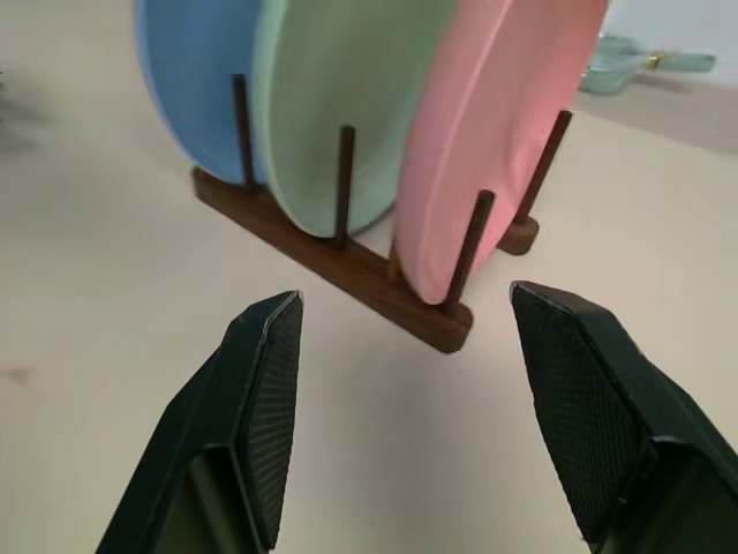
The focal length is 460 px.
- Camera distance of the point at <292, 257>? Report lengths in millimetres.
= 281
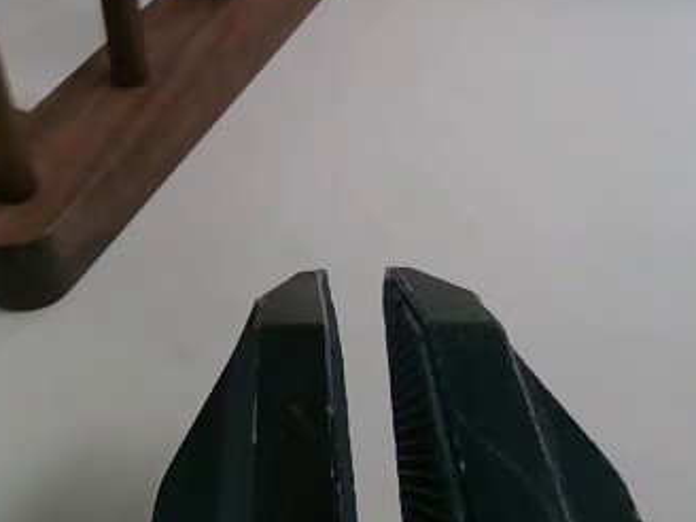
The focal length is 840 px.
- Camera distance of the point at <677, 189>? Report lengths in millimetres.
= 183
